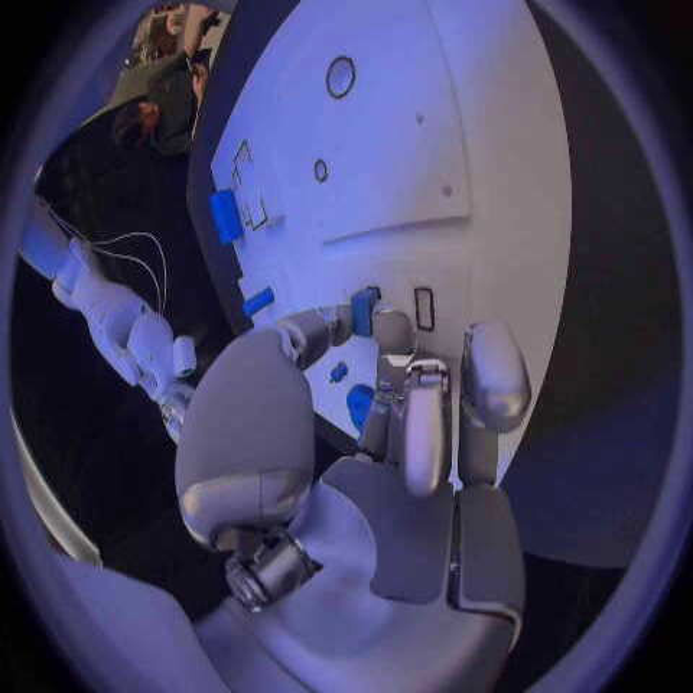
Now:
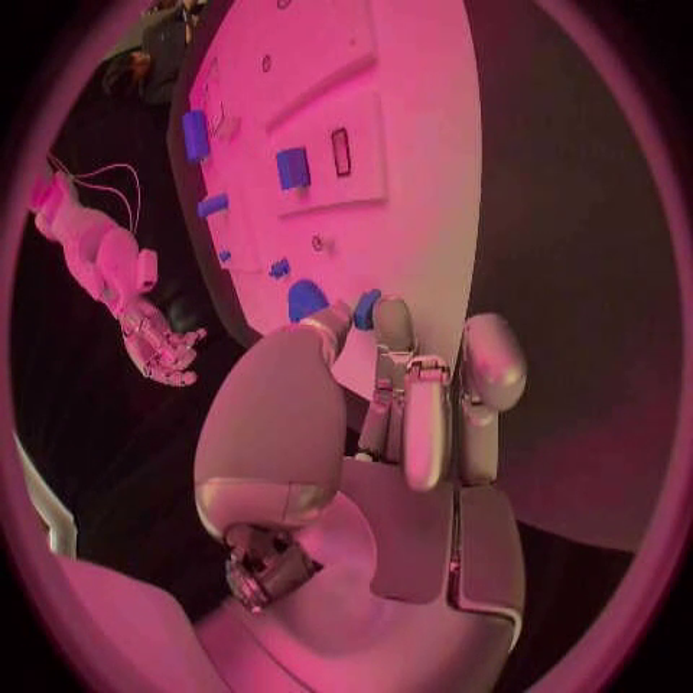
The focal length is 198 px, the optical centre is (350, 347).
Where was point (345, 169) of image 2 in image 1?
[428, 325]
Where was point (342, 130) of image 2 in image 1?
[428, 290]
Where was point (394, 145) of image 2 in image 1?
[479, 311]
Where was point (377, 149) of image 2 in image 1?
[464, 316]
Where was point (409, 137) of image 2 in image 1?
[495, 308]
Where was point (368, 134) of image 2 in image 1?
[456, 300]
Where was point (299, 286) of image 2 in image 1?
[363, 396]
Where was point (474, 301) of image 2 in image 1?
[528, 429]
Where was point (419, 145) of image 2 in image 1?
[503, 316]
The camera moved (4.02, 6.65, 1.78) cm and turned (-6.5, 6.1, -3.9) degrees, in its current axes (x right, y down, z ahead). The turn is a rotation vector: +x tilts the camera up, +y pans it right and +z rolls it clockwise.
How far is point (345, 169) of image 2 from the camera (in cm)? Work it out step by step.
In image 1: (428, 325)
Lens distortion: too large to triangulate
Estimated depth ≈ 10.4 cm
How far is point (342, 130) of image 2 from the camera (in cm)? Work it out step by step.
In image 1: (428, 290)
Lens distortion: too large to triangulate
Estimated depth ≈ 9.1 cm
